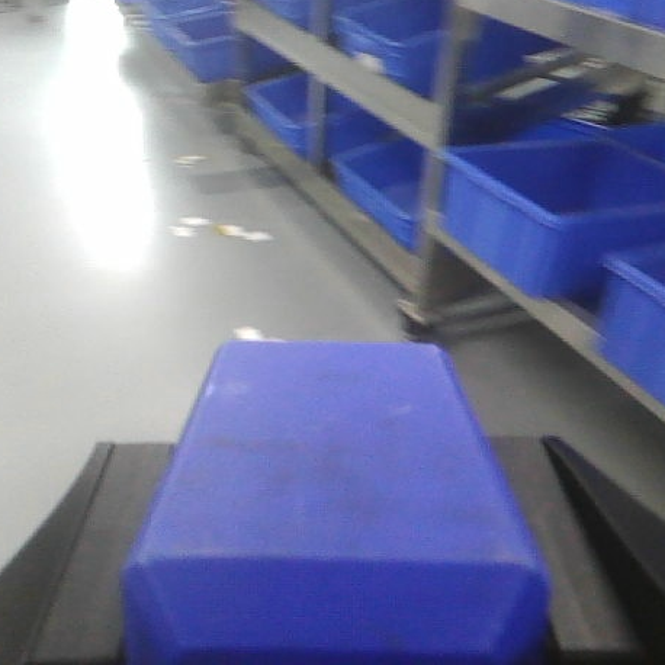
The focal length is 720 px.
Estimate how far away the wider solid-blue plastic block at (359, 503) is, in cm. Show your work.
Real size: about 4.3 cm
Endpoints: (153, 503), (514, 503)
Apparent size = 514 - 153 = 361 px
Distance = focal length * real size / apparent size = 720 * 4.3 / 361 = 8.6 cm
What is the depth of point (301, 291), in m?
1.99
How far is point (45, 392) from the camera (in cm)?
158.4
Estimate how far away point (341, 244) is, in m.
2.23
